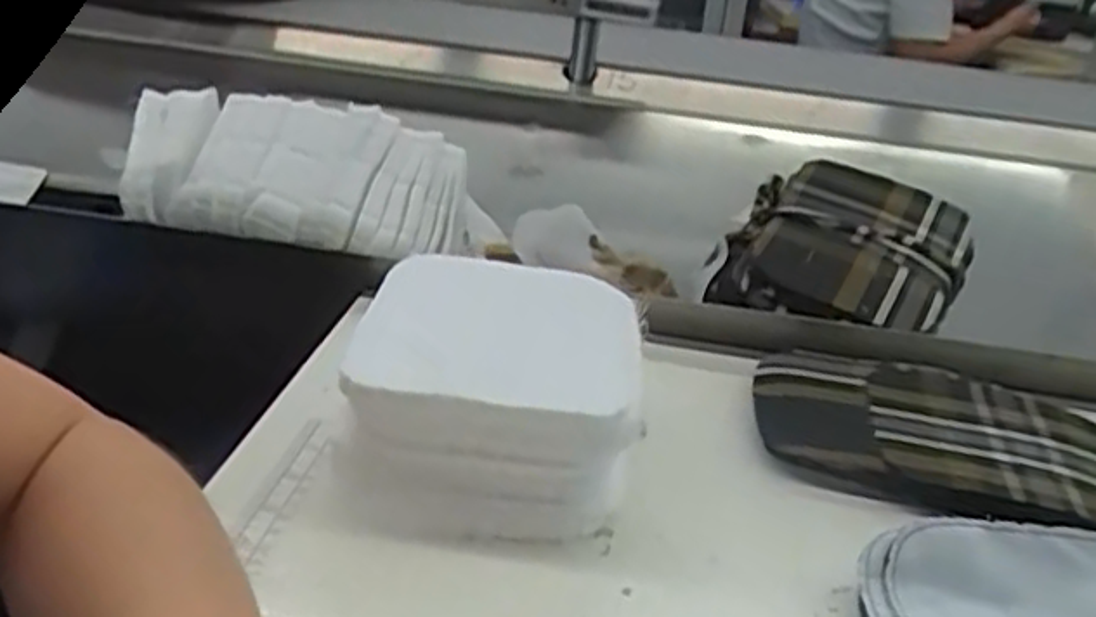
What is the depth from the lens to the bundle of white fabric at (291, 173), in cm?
68.4
